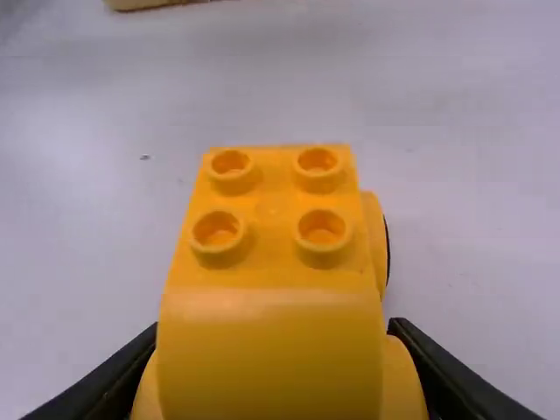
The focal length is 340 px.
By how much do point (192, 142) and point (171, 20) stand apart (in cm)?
18.7

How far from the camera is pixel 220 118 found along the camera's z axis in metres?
0.193

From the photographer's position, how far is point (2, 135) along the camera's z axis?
0.690 ft

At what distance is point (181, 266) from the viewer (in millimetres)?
62

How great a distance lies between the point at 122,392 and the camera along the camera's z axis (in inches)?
2.52

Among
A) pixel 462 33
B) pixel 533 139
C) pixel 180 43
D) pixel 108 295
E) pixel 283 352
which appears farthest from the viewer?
pixel 180 43

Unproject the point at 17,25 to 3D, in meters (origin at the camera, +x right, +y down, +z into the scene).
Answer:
(-0.266, -0.190, 0.345)

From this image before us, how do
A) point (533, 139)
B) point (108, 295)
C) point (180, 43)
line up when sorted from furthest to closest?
point (180, 43) → point (533, 139) → point (108, 295)

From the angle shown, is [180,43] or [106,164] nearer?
[106,164]

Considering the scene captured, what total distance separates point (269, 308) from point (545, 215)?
0.405 feet

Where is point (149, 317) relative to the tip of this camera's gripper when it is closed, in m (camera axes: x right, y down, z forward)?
(-0.046, 0.001, 0.024)

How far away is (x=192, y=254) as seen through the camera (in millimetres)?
62

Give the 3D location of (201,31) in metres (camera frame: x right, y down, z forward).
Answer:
(-0.065, -0.149, 0.278)

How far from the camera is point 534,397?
0.296 feet

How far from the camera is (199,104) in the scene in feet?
0.674

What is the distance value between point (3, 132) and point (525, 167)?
0.287 metres

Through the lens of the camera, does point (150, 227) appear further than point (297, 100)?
No

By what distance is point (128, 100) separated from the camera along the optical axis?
22.0 centimetres

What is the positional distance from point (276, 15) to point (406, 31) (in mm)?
108

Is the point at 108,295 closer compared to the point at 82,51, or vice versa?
the point at 108,295

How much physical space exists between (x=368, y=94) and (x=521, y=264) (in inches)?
4.61

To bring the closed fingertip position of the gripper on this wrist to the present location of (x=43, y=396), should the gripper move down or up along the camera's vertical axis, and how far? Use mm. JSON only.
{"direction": "down", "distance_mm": 22}

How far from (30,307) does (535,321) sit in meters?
0.172

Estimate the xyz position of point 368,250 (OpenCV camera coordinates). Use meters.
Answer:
(0.016, 0.007, 0.063)

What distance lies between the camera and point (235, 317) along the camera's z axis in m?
0.055

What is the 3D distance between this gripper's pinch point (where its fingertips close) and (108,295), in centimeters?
7.2

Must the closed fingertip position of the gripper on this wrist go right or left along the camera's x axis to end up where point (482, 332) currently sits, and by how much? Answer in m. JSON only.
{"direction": "right", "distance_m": 0.060}
